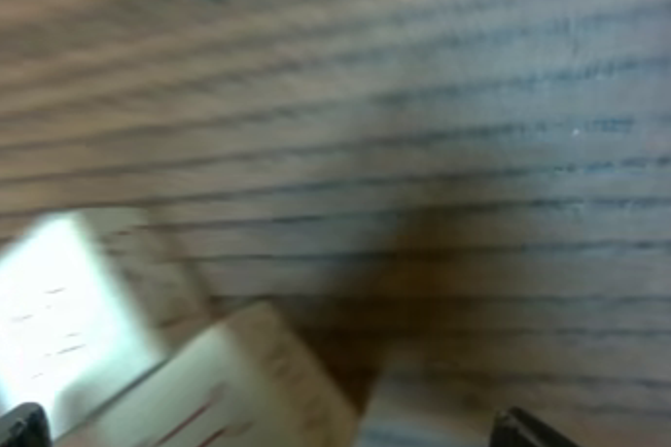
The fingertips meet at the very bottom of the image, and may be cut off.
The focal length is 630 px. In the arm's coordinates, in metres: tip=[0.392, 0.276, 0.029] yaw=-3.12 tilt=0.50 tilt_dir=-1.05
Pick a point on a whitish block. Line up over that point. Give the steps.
Whitish block: at (74, 311)
Spot straight below the gripper: (270, 434)
Offset right in the picture ≈ -0.035 m
Offset up in the picture ≈ 0.017 m
Picture right, in the arm's axes = (cos(yaw), sin(yaw)) = (cos(-3.12), sin(-3.12)) = (-1.000, -0.022)
Picture up, in the arm's axes = (-sin(yaw), cos(yaw)) = (0.022, -1.000)
Move = offset right · picture right + offset up · picture up = -0.035 · (-1.000, -0.022) + 0.017 · (0.022, -1.000) = (0.035, -0.016) m
Target = tip + move = (0.392, 0.276) + (0.035, -0.016) = (0.427, 0.260) m
Length of the move = √(0.035² + (-0.016)²) = 0.038 m
Lined up before moving (within 0.02 m)? 0.038 ≥ 0.02, so no
